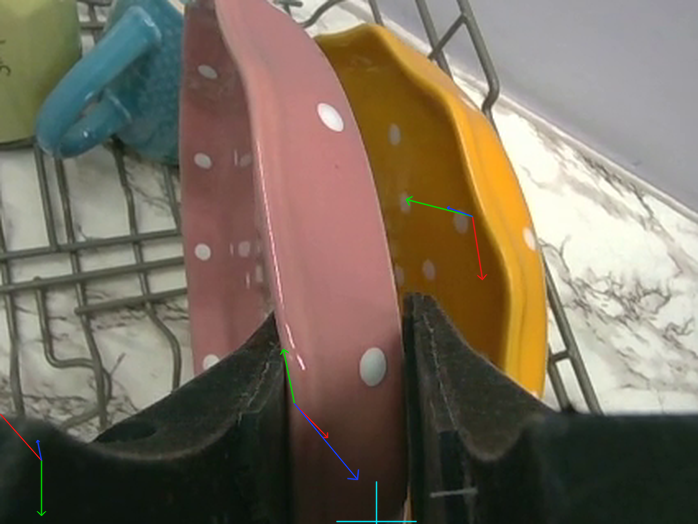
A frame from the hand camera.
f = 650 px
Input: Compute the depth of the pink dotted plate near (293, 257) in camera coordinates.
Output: 10.9 centimetres.
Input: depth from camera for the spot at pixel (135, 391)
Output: 30.9 centimetres.
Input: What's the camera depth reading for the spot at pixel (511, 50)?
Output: 42.9 centimetres.
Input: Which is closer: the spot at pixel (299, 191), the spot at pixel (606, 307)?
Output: The spot at pixel (299, 191).
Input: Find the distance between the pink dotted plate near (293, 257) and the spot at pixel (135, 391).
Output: 22.7 centimetres.
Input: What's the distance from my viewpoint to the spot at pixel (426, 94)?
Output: 18.7 centimetres.
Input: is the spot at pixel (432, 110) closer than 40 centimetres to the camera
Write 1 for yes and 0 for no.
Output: 1
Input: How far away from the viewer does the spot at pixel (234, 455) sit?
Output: 7.2 centimetres.
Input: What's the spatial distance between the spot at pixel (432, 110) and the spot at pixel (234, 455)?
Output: 14.5 centimetres.
